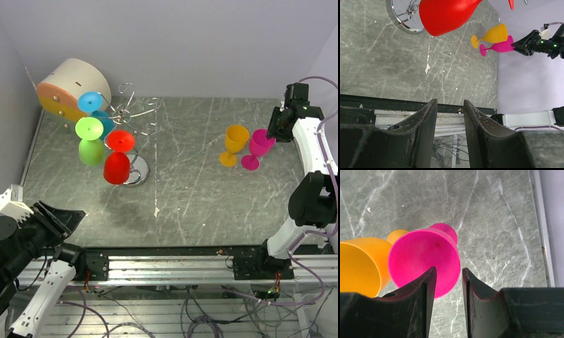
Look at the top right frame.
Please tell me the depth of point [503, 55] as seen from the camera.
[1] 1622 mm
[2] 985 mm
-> [2] 985 mm
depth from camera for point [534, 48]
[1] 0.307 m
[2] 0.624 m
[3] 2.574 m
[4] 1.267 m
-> [2] 0.624 m
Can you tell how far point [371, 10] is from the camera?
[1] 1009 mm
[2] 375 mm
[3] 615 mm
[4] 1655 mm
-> [2] 375 mm
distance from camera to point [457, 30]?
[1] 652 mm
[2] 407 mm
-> [1] 652 mm
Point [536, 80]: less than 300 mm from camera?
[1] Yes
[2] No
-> [2] No
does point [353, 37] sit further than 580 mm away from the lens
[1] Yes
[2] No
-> [2] No
